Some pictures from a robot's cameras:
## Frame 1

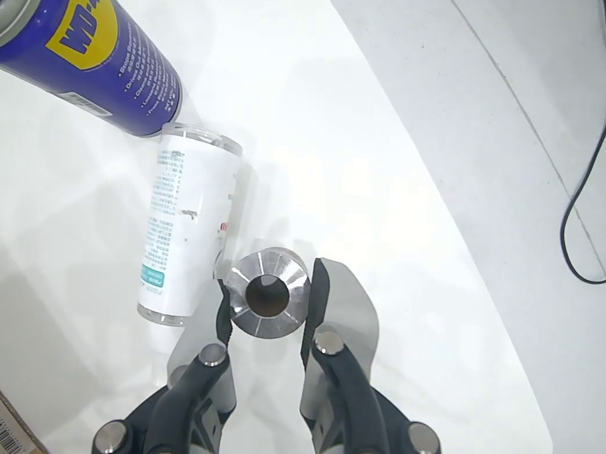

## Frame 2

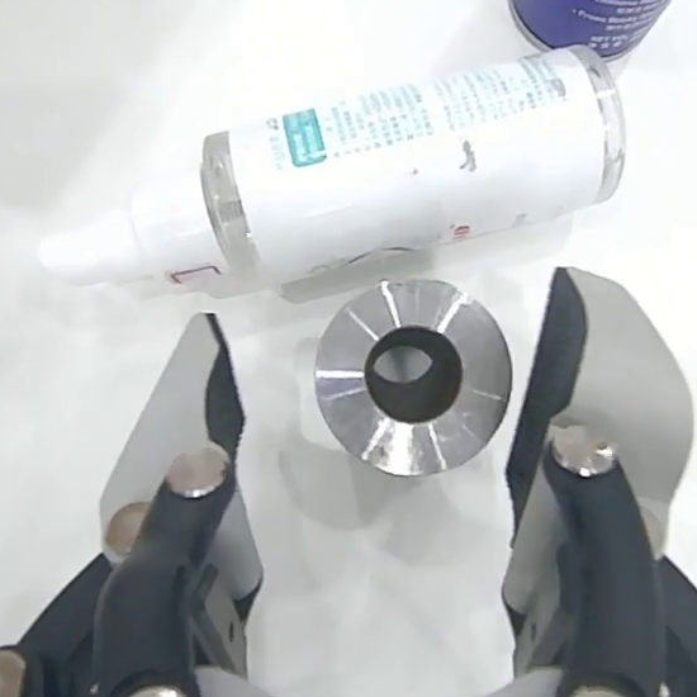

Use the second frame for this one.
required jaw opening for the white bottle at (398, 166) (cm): 3.5
